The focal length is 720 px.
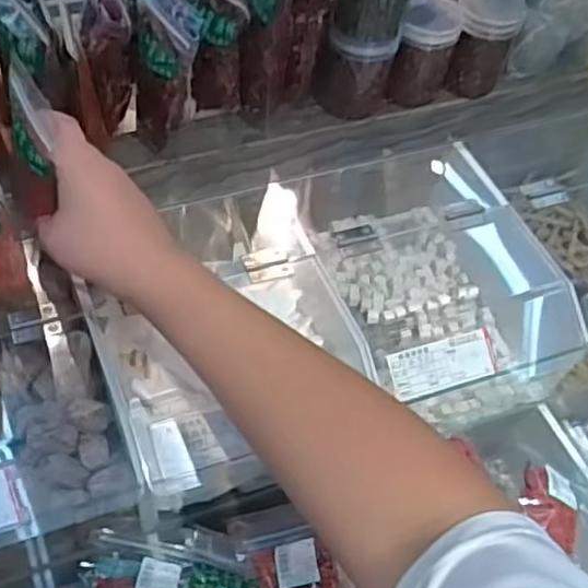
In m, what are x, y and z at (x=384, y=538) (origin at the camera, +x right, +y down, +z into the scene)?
(0.051, 0.140, 0.406)

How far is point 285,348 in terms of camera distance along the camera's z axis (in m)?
0.450

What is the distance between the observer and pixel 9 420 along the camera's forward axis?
1.686 feet

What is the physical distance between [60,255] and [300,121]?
0.304 metres

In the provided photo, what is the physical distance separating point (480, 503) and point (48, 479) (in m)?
0.297

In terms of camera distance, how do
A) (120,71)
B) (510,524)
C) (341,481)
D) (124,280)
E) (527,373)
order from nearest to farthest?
(510,524)
(341,481)
(124,280)
(120,71)
(527,373)

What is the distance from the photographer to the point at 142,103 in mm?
653

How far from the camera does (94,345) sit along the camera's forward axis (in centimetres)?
55.4

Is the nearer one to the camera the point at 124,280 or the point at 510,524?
the point at 510,524

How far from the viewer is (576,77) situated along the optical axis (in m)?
0.838

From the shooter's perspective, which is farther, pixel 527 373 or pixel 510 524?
pixel 527 373

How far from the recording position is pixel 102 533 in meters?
0.538

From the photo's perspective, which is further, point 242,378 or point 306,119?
point 306,119

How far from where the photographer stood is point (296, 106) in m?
0.719

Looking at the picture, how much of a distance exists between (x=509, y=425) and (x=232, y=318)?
0.370 m

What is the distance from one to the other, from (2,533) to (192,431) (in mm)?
153

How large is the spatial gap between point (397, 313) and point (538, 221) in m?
0.206

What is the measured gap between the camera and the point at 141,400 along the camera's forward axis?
549 millimetres

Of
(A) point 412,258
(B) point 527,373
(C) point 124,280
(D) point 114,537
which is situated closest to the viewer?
(C) point 124,280

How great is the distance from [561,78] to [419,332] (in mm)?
322

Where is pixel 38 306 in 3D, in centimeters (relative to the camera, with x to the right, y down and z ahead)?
(-20.5, 1.1, 56.8)

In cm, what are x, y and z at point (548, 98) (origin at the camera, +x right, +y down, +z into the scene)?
(26.7, -20.2, 83.5)

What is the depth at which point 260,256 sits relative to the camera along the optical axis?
64.2cm
